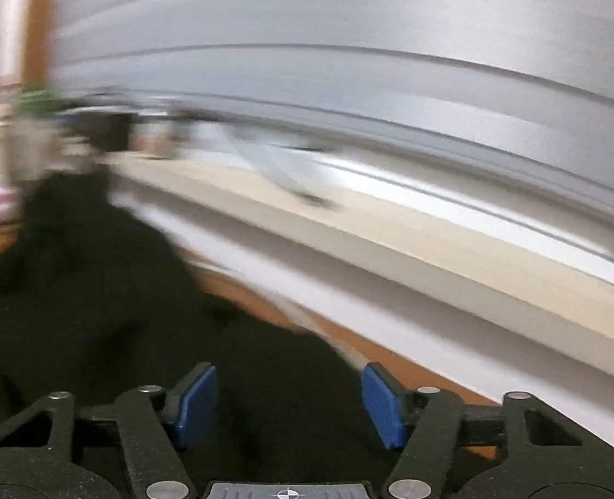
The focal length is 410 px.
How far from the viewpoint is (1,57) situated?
3.311ft

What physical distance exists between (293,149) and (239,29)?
17.7 centimetres

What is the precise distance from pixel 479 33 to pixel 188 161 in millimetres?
391

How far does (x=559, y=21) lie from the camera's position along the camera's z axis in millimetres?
285

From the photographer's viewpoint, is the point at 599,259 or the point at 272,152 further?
the point at 272,152

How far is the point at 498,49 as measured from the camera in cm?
32.5

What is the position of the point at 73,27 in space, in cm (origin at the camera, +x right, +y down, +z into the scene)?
(-52.8, -52.1, 74.1)

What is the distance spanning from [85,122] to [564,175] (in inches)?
24.72

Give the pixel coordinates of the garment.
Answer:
(72,301)

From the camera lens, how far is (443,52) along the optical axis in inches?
13.98

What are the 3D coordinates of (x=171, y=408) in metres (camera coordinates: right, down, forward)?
(-0.031, 0.037, 0.087)

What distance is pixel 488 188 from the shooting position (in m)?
0.38

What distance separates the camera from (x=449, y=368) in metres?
0.34

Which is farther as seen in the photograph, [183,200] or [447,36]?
[183,200]

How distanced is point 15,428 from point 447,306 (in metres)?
0.33

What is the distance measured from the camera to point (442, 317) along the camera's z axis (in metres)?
0.34

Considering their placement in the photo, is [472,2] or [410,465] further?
[472,2]

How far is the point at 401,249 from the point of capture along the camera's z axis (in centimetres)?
32.7
